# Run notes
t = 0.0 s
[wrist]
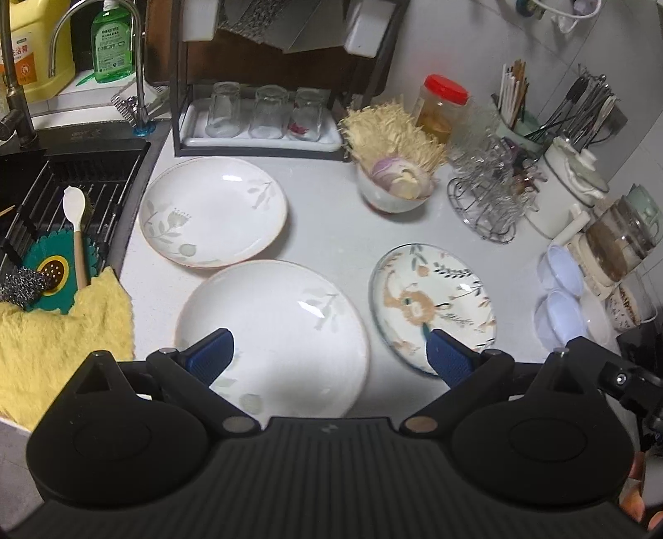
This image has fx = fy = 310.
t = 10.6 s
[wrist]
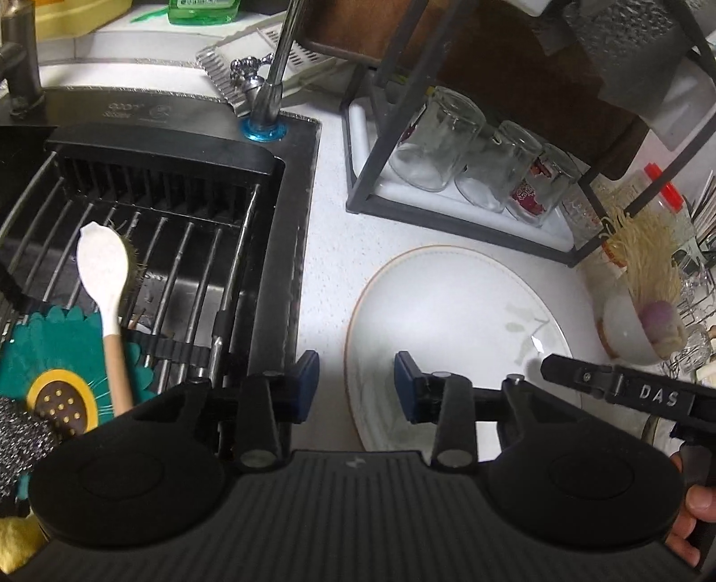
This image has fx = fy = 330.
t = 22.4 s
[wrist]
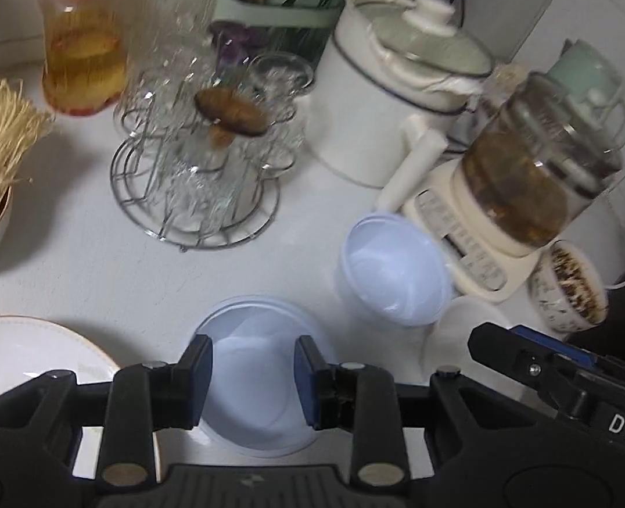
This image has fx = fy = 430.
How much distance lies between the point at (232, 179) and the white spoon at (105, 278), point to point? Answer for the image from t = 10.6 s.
130 millimetres

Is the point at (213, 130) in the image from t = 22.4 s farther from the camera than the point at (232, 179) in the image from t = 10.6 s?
yes

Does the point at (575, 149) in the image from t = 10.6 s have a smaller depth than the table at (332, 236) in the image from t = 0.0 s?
yes

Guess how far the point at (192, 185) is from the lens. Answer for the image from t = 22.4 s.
317 millimetres

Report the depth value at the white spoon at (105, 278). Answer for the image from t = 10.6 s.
206 millimetres

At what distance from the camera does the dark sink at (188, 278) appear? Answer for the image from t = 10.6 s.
274 millimetres

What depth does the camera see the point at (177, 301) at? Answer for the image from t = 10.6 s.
261 millimetres

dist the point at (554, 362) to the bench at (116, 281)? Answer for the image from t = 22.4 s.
321 millimetres

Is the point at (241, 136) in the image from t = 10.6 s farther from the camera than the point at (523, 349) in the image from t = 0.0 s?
no

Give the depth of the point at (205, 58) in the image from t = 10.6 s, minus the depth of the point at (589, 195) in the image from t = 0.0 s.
-216 millimetres

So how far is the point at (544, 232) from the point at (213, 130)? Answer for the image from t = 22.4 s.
388 millimetres

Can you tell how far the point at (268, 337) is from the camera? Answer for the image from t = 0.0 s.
313 millimetres

